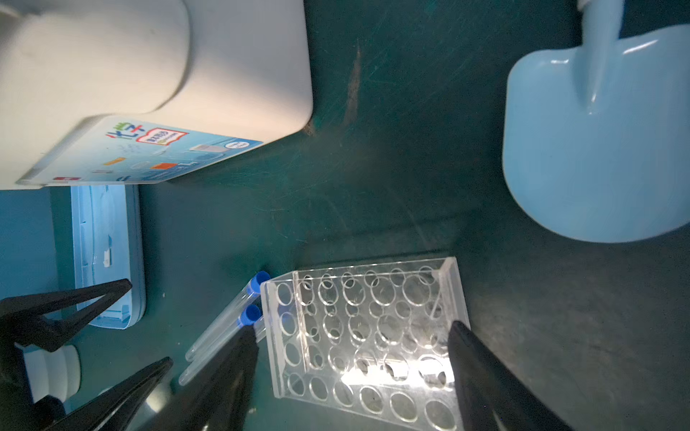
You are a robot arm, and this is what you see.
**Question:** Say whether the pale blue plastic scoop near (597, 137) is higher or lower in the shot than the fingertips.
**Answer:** higher

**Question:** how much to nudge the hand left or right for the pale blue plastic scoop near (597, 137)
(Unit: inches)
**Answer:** right by 4.7 inches

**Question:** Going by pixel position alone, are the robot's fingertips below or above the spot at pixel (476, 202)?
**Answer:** below

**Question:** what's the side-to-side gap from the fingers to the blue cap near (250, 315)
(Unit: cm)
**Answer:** left by 8.8 centimeters

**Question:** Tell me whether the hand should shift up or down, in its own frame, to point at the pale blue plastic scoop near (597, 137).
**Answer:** up

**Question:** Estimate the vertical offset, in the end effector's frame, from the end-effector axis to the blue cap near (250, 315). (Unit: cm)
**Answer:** down by 10.4 centimeters

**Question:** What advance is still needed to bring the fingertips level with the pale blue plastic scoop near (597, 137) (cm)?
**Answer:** 5.1 centimeters

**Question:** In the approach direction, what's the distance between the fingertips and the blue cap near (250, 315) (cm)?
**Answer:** 9.3 centimeters

